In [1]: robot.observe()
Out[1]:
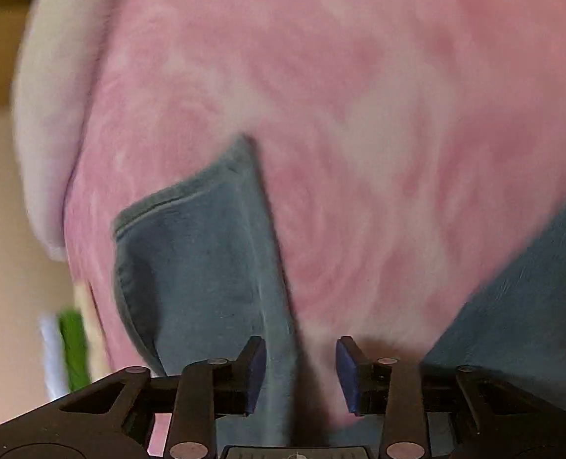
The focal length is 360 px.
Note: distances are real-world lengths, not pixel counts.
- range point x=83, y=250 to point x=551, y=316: 69 cm
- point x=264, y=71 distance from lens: 19 cm
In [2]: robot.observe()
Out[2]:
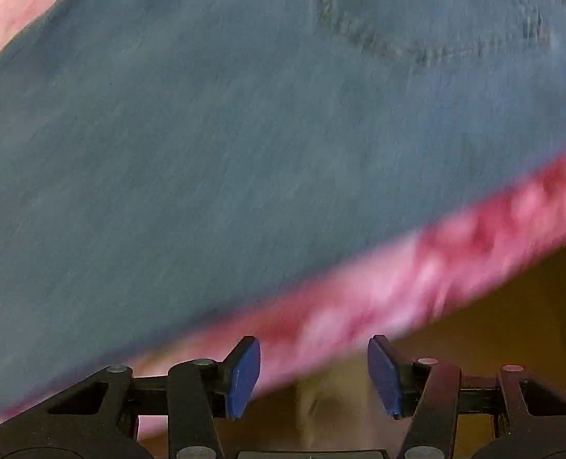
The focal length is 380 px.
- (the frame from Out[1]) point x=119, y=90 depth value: 38 cm
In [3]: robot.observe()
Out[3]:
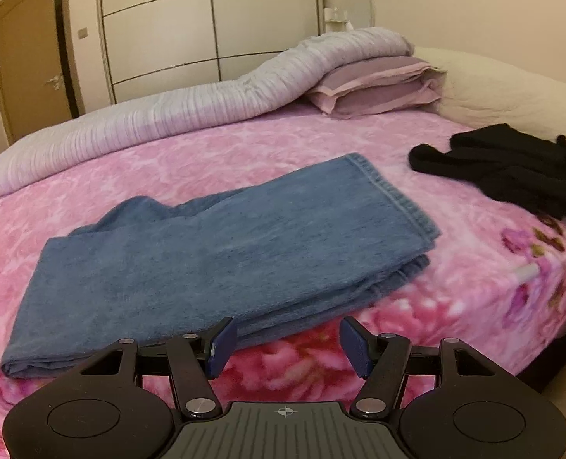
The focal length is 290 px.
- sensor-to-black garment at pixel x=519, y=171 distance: 36 cm
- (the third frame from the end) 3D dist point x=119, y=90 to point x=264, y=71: 27 cm
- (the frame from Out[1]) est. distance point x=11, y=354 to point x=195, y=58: 171 cm
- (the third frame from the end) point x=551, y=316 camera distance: 8 cm
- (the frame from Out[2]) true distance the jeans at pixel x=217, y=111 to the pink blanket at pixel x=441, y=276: 14 cm
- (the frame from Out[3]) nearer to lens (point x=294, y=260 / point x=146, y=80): point x=294, y=260
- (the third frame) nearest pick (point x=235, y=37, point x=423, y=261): point x=423, y=261
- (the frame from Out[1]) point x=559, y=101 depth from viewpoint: 8 cm
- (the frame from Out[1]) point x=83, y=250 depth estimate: 62 cm
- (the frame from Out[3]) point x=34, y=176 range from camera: 72 cm
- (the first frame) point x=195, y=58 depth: 25 cm
